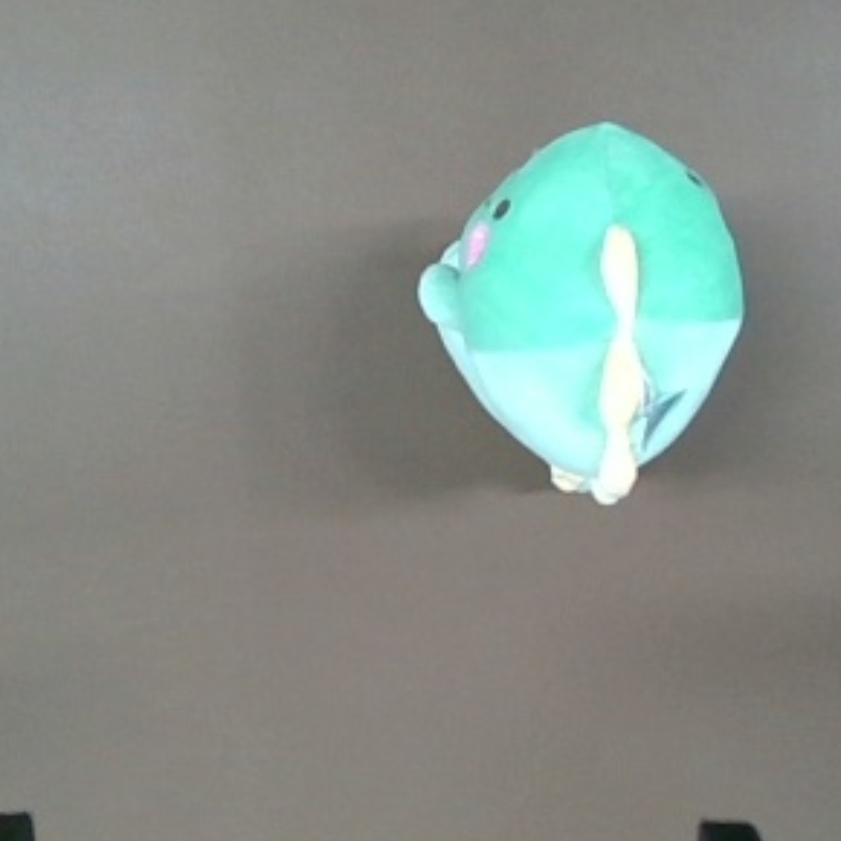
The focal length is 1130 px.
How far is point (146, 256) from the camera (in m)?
0.549
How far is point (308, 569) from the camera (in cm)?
56.9
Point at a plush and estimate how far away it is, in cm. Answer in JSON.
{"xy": [581, 303], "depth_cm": 37.7}
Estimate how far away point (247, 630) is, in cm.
57.3
